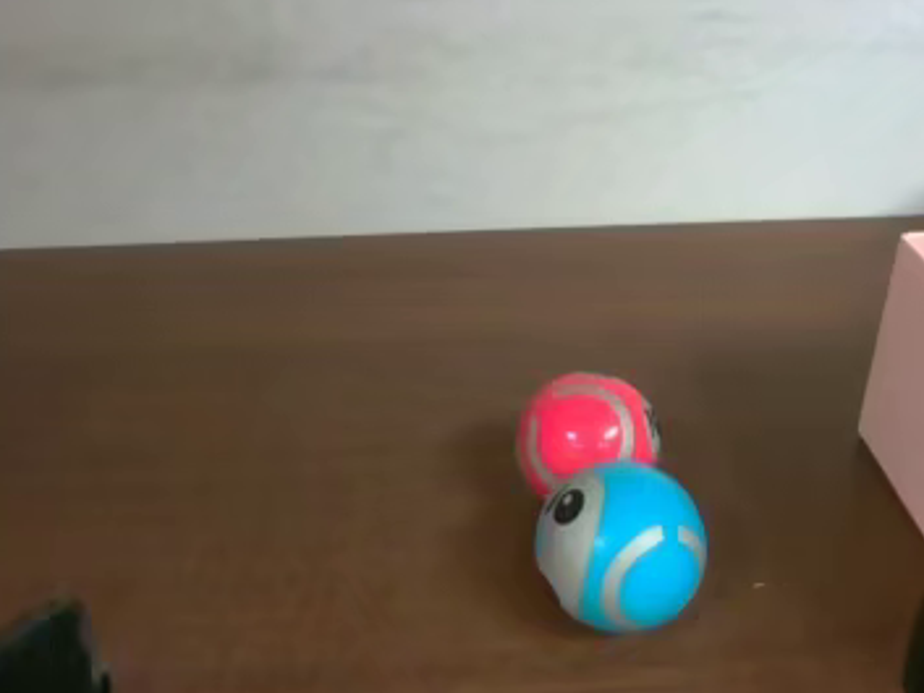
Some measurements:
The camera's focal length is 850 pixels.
If you ran np.fliplr on the photo, which side would the blue ball located at (619, 537) appear on, right or left?
left
Were the blue ball located at (619, 537) exchanged with an item placed at the very middle of the picture, in which direction, right or left, would the item be carried?
right
